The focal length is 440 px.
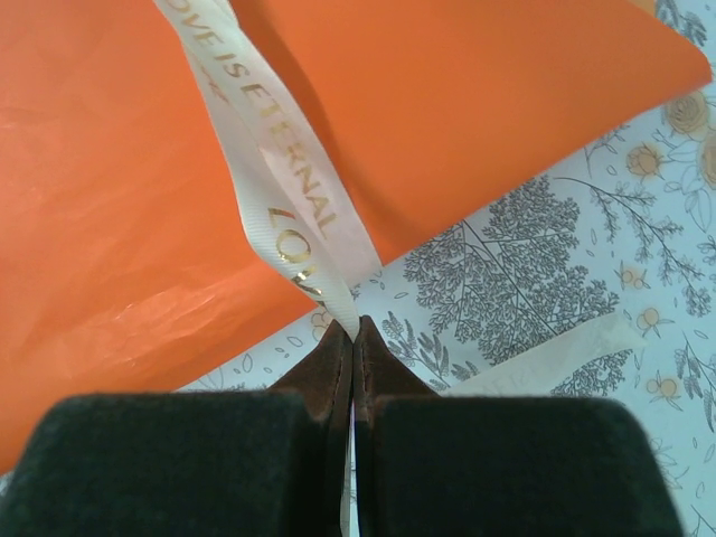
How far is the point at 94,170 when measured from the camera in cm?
18.1

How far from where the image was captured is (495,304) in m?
0.250

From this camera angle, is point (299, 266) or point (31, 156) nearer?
point (299, 266)

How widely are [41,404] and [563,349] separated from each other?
0.274 meters

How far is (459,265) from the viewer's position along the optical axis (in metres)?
0.245

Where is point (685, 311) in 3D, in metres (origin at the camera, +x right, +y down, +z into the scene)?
(0.198, 0.027, 0.266)

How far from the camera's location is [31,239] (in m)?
0.184

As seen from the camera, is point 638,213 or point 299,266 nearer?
point 299,266

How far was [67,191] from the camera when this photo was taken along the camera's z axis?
7.14 inches

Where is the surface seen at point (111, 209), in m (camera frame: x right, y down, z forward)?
(-0.106, -0.024, 0.186)

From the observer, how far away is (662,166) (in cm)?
25.4

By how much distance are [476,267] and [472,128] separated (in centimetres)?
8.1

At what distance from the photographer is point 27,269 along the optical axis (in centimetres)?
18.7

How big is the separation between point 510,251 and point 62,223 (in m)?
0.220

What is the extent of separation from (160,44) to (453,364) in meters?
0.211

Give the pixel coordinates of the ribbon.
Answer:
(269,144)

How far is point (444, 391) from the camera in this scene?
25.1 cm

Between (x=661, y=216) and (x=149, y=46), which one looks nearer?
(x=149, y=46)

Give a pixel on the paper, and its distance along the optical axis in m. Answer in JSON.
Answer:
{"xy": [135, 223], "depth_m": 0.189}
